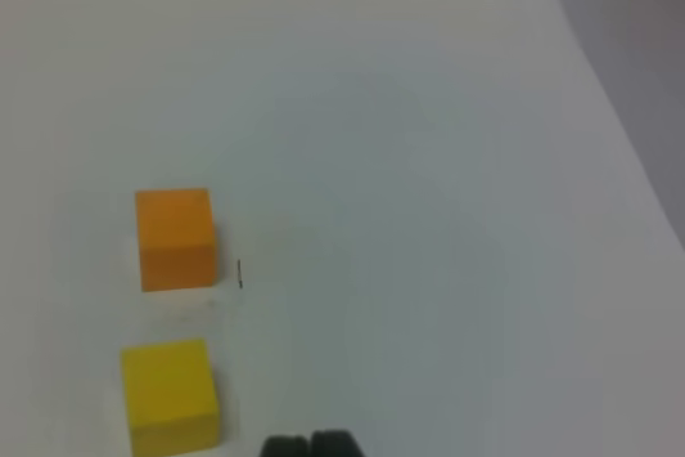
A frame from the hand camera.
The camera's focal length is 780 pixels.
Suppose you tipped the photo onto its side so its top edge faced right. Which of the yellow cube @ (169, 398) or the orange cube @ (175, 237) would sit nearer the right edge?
the orange cube
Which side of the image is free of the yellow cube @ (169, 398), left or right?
right
